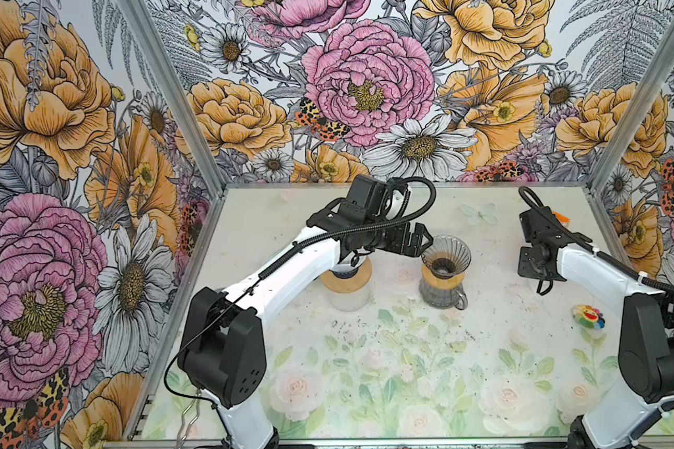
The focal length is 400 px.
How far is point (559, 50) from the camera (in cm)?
95.6
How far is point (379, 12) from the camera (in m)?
0.889
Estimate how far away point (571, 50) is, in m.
0.955
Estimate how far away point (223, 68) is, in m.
0.980
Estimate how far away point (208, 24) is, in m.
0.900
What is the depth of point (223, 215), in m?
1.166
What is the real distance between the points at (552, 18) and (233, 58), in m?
0.753
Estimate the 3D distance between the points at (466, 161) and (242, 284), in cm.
86.4
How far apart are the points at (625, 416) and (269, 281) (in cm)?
53.3
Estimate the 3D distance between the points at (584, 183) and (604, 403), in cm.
82.3
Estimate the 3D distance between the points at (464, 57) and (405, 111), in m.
0.205
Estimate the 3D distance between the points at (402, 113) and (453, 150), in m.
0.201
